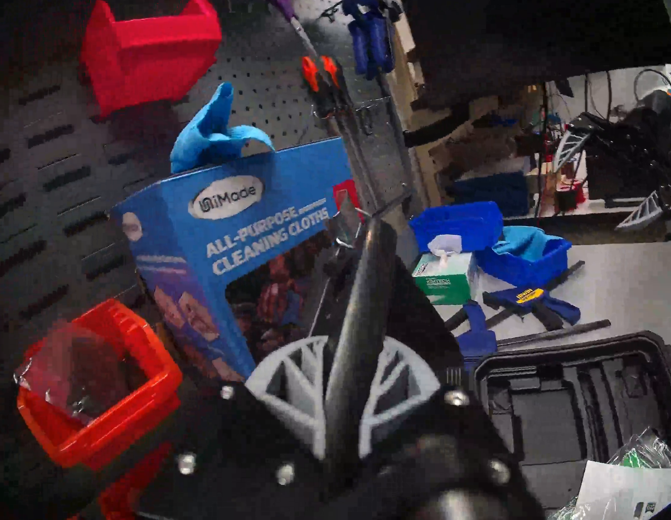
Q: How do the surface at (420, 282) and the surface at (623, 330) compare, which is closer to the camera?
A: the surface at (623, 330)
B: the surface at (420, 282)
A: A
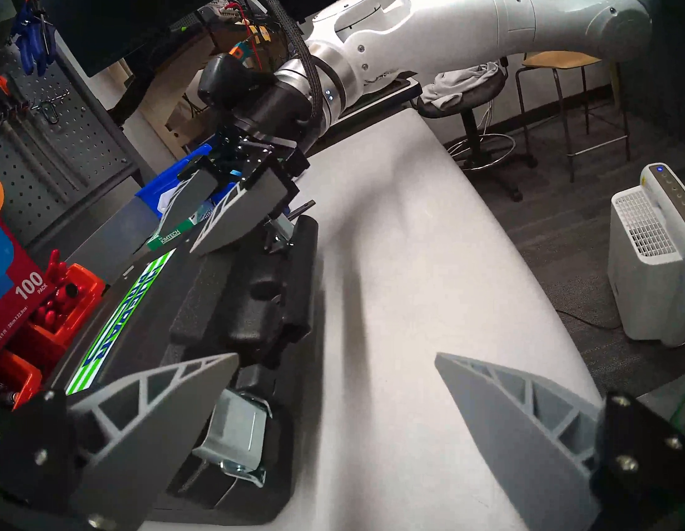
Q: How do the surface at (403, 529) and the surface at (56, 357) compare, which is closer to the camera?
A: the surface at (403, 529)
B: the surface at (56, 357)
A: A
